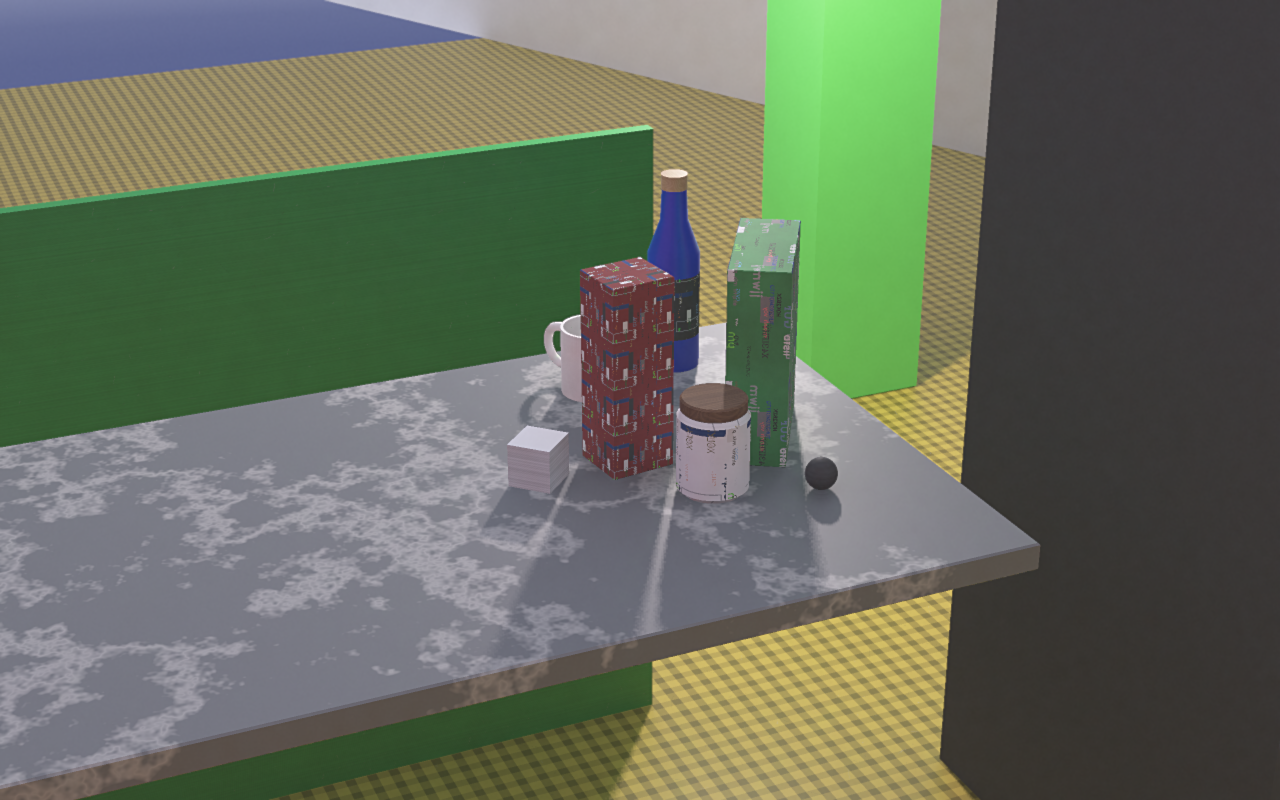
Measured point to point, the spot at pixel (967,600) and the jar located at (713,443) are 90 centimetres apart.
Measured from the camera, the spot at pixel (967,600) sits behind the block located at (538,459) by 73 centimetres.
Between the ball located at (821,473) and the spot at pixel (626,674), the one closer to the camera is the ball located at (821,473).
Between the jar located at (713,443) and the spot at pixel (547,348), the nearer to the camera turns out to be the jar located at (713,443).
